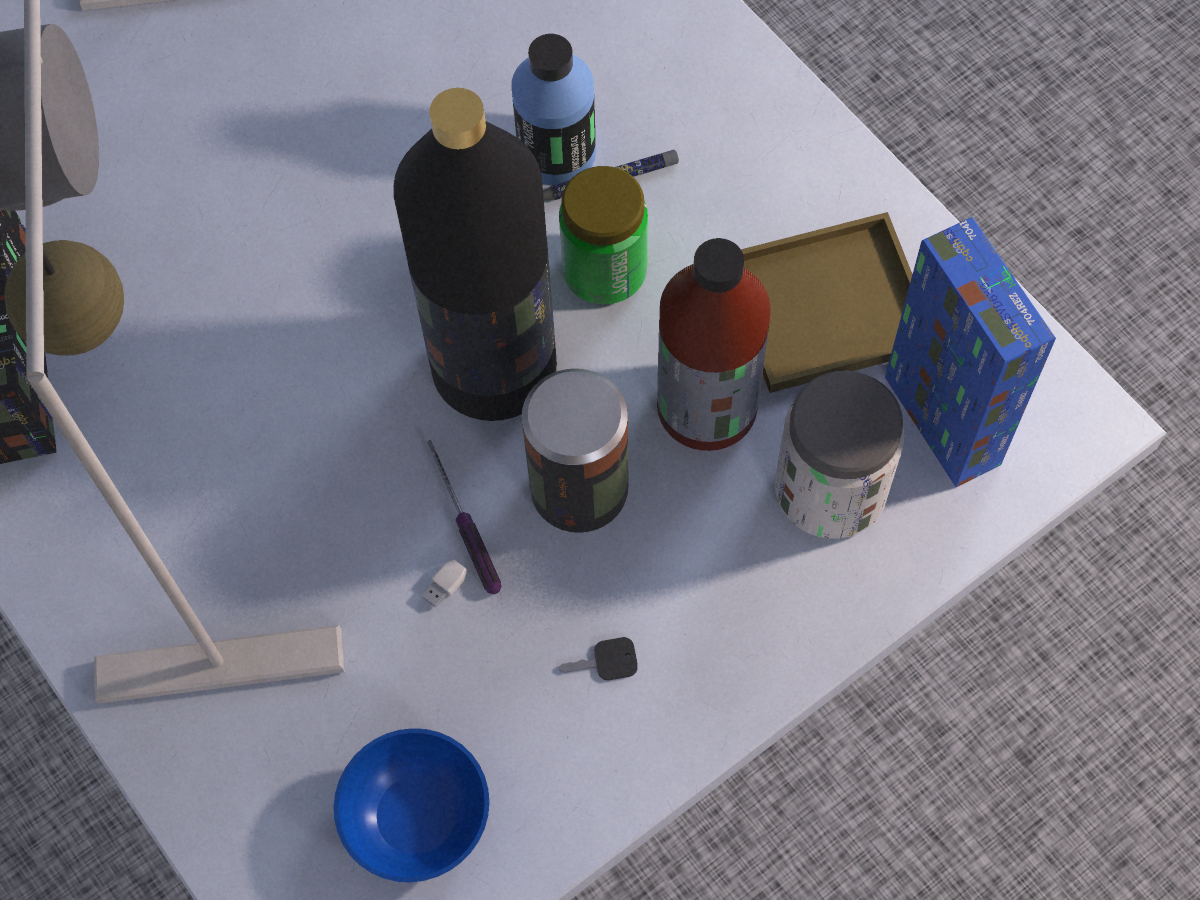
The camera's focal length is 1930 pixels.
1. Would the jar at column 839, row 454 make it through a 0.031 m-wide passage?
nope
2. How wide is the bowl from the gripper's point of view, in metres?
0.10 m
